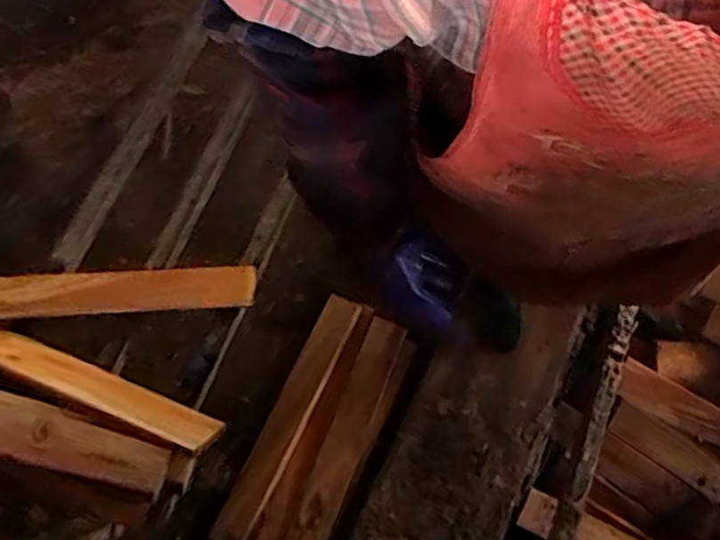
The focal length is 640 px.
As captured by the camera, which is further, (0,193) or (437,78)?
(0,193)

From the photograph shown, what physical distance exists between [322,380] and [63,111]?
3.007 ft

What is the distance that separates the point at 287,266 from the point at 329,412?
339 millimetres

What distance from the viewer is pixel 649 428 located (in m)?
1.22

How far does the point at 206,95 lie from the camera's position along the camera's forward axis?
5.041 ft

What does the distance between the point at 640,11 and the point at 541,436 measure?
1176mm

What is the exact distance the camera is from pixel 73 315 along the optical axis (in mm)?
1336

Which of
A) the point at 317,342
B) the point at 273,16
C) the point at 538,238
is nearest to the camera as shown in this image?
the point at 273,16

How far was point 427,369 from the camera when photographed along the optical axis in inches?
52.78

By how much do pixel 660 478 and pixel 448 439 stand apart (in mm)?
414

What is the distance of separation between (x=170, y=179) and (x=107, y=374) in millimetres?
450

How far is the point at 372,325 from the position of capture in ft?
4.51

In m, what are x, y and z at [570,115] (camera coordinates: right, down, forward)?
(0.097, -0.071, 0.278)

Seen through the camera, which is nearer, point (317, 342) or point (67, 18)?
point (317, 342)

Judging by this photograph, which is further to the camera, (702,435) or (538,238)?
(702,435)

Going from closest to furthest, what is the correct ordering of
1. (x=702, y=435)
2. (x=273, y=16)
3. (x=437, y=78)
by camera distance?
(x=273, y=16)
(x=437, y=78)
(x=702, y=435)

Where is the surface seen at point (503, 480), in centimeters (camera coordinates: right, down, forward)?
(28.6, 40.2, 125.4)

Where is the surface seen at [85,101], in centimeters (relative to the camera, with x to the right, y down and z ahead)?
(-63.7, -41.4, 166.6)

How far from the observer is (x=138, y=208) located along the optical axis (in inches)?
57.57

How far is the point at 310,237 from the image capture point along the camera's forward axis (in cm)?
151.8

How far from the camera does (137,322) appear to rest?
1334mm

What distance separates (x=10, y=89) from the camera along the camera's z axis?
1679 mm

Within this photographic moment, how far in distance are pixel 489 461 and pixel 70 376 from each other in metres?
0.77
